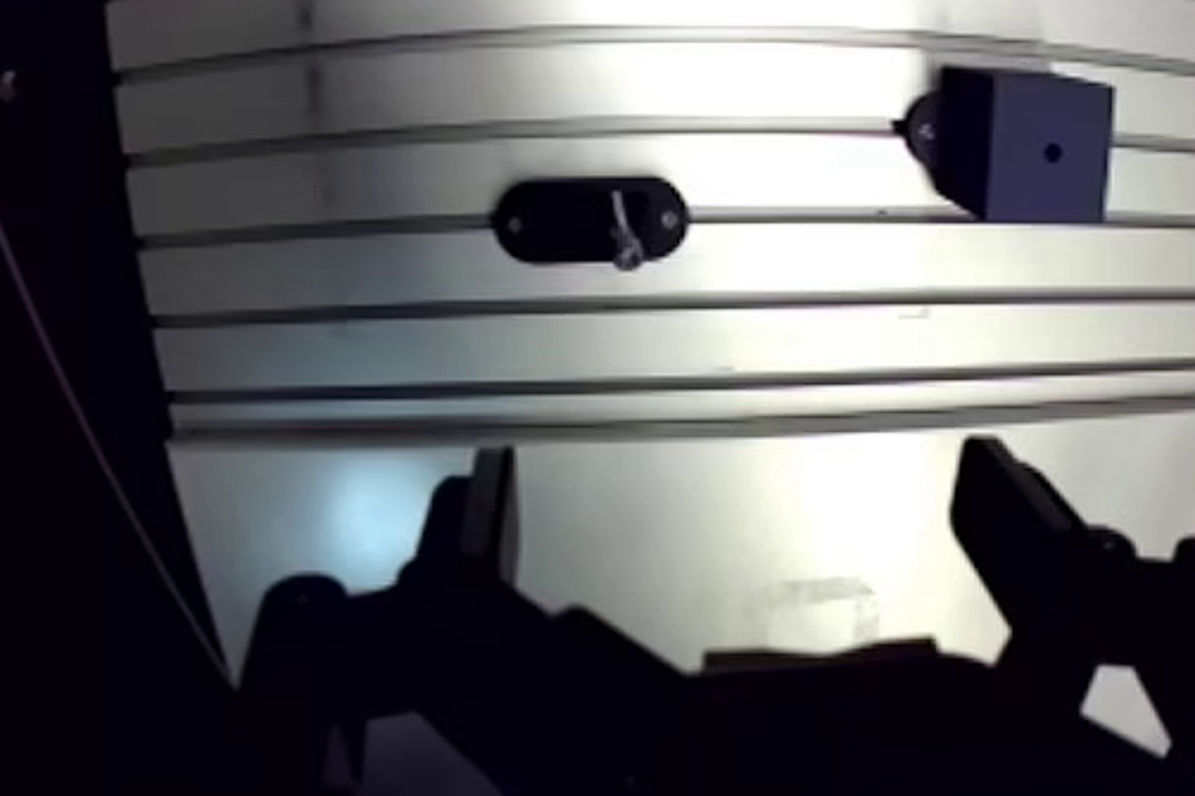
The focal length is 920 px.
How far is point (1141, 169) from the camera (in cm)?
48.0
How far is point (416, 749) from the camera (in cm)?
63.1
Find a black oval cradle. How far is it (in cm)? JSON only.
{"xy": [538, 224], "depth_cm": 48.1}
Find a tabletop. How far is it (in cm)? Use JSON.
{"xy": [766, 355], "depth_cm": 52.5}
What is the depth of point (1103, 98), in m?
0.40
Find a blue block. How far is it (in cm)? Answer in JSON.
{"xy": [1025, 139], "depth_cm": 40.6}
